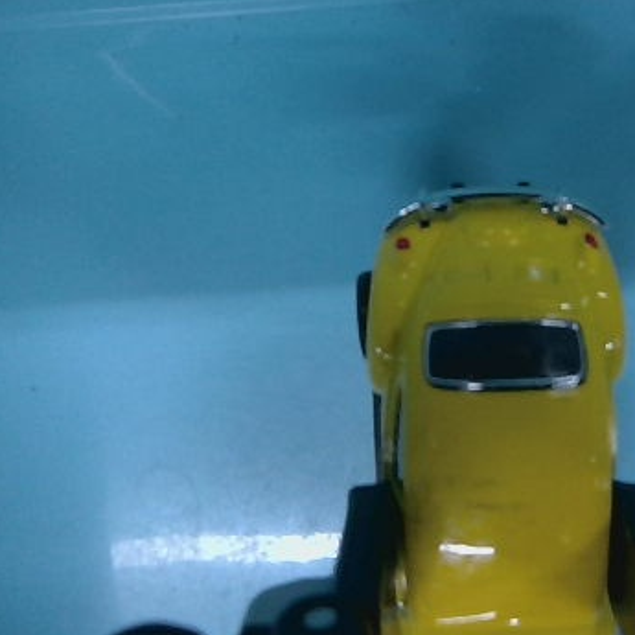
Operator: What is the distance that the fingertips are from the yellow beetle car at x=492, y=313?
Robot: 4.7 cm
